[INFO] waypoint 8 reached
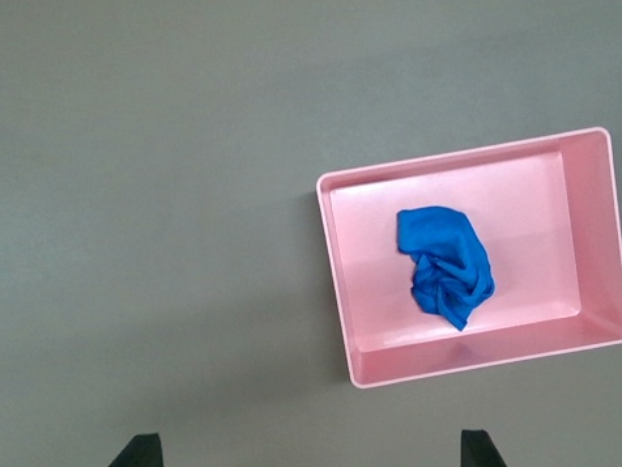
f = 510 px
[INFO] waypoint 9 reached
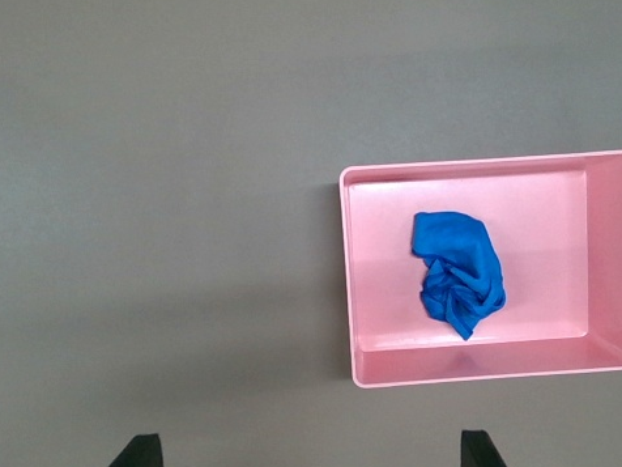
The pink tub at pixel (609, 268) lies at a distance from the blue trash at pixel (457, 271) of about 7.0 inches.
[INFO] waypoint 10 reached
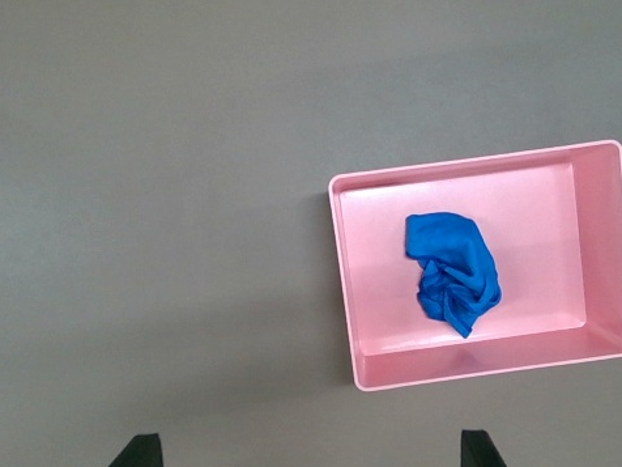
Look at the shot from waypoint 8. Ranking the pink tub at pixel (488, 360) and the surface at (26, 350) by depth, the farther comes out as the surface at (26, 350).
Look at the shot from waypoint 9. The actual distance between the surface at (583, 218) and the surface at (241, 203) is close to 16.4 inches.
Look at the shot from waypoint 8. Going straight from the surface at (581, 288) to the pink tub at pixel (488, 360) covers 6.8 inches.
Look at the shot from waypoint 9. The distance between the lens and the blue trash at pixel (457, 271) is 22.4 inches.
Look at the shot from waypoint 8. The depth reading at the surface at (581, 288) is 23.8 inches.
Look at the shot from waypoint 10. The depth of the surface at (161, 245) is 25.1 inches.
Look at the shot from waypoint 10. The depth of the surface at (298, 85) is 24.3 inches.
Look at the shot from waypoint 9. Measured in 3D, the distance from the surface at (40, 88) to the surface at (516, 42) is 22.2 inches.
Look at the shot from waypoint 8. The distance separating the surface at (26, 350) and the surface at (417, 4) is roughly 25.4 inches.
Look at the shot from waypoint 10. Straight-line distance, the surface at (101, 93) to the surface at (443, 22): 16.5 inches.
